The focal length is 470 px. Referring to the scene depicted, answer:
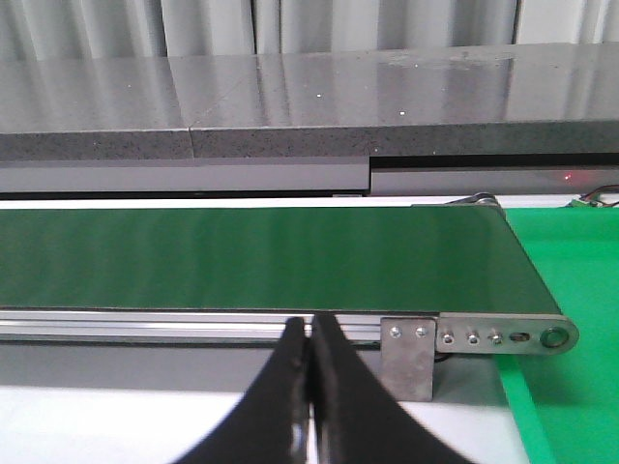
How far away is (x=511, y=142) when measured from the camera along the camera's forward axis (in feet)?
1.836

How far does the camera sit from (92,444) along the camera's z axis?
317 mm

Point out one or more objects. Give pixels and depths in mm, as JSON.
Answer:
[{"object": "metal bracket", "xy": [407, 353], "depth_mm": 309}]

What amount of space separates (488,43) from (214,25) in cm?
61.2

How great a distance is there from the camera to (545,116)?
56.2 centimetres

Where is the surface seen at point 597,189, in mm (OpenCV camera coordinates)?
(340, -39, 573)

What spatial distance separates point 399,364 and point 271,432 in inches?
10.31

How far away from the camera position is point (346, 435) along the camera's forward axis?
6.7cm

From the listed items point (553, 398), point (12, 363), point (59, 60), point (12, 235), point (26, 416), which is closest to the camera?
point (553, 398)

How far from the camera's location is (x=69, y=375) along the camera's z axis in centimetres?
37.5

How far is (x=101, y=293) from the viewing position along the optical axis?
341 millimetres

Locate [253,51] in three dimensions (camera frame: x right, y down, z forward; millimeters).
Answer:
(-138, -397, 1108)

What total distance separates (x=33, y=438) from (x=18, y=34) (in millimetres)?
1191

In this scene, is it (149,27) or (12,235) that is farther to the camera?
(149,27)

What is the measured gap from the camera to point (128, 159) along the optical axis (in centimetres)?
61.6

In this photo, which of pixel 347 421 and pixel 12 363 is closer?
pixel 347 421

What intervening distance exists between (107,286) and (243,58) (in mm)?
820

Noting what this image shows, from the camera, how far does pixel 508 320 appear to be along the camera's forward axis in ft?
0.945
